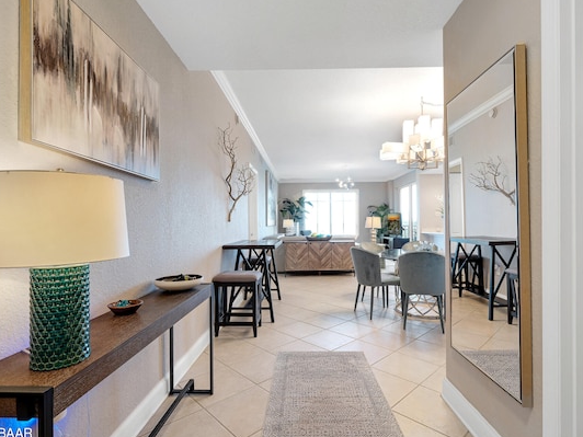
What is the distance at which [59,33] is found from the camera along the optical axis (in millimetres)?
1194

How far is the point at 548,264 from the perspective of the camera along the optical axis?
1.15 m

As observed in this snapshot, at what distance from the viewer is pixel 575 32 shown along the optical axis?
1.09 metres

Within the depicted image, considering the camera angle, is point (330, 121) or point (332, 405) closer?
point (332, 405)

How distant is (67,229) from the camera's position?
0.86 metres

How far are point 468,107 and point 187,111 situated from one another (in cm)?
206

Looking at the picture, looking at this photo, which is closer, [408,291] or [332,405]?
[332,405]

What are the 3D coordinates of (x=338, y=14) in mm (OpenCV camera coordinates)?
(283, -1235, 1904)

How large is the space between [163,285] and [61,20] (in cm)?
133

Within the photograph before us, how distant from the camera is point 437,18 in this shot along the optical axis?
194 cm

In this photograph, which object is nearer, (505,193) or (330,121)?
(505,193)

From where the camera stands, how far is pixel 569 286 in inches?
43.2

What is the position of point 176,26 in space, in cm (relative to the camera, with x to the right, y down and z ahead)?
(-75, -126, 207)

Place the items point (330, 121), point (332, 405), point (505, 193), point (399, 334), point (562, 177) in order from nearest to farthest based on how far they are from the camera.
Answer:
point (562, 177)
point (505, 193)
point (332, 405)
point (399, 334)
point (330, 121)

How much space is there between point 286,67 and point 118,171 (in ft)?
5.35

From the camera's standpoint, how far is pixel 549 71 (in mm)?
1139

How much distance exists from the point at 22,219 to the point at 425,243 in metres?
4.62

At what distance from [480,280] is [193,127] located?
2.43 m

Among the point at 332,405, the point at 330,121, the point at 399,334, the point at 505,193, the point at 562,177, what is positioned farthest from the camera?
the point at 330,121

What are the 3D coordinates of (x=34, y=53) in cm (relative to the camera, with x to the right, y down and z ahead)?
(-87, -56, 107)

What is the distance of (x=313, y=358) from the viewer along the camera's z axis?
2634mm

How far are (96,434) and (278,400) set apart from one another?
3.35 feet

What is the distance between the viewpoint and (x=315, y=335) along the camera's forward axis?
3.20 metres
